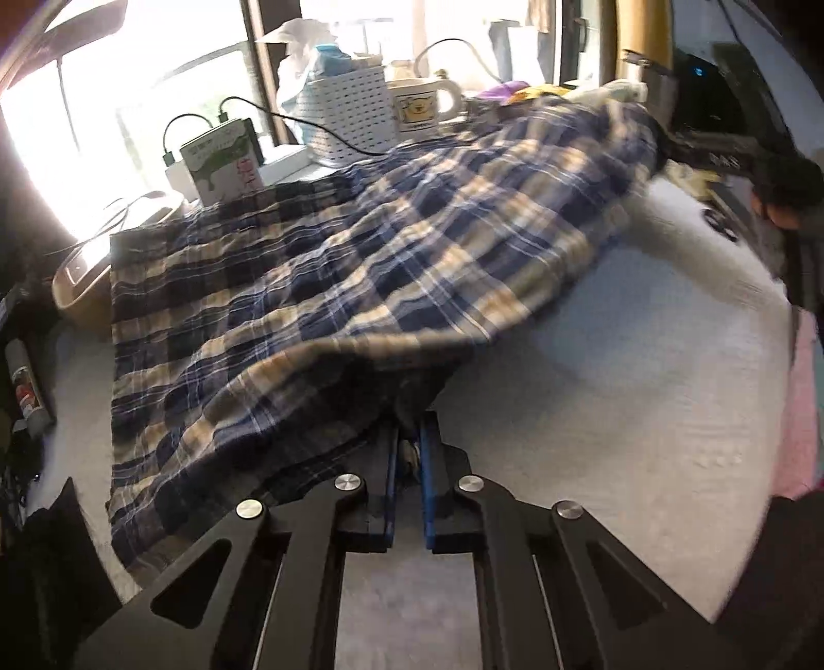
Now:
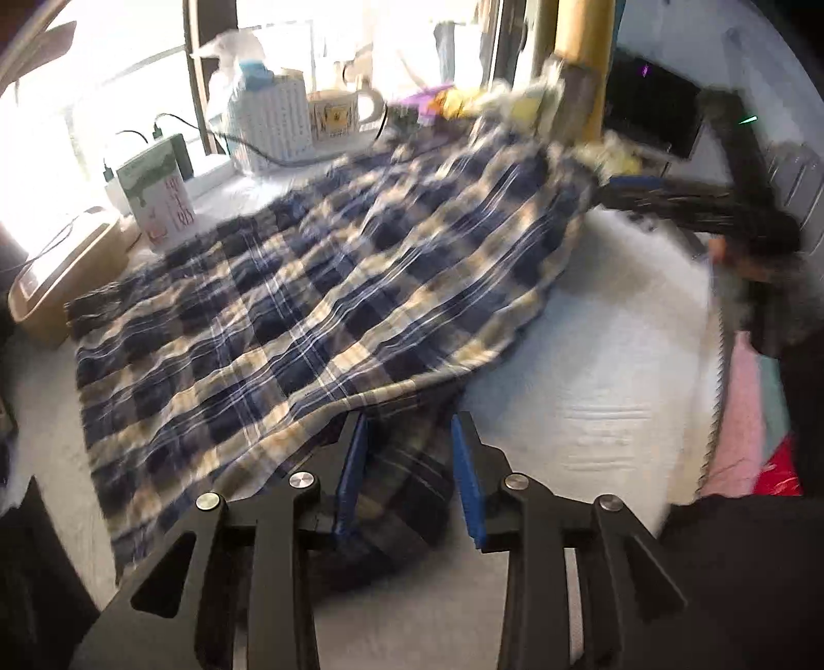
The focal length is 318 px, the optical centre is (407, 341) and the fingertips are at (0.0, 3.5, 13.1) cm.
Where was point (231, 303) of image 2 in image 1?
[278, 266]
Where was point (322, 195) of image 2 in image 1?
[382, 172]
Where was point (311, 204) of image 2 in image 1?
[370, 181]
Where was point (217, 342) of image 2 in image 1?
[257, 298]
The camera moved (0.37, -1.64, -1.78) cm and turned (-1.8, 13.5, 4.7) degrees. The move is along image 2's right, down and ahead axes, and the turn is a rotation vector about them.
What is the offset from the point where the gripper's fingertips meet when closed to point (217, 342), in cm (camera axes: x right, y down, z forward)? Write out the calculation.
Same point in image 1: (257, 298)
Lens distortion: too large to triangulate
Depth ≈ 16.2 cm
Right of the camera ≈ -11.1 cm
Down from the camera ≈ 0.0 cm
From the fingertips = (right, down, depth) - fingertips = (-11.1, 0.0, 16.2) - (0.0, 3.5, 13.1) = (-11.1, -3.5, 3.1) cm
If I closed now, would that point be between the fingertips? no
